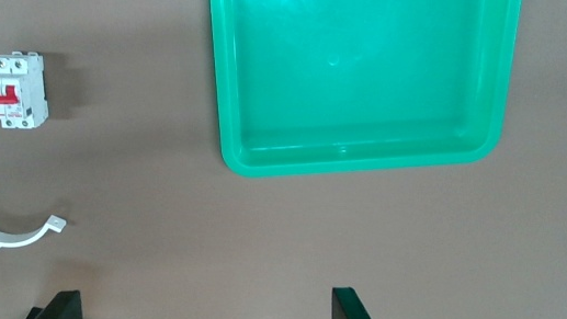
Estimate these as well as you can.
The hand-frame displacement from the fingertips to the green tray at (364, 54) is 6 inches to the right, 5 inches up and 13 inches forward.
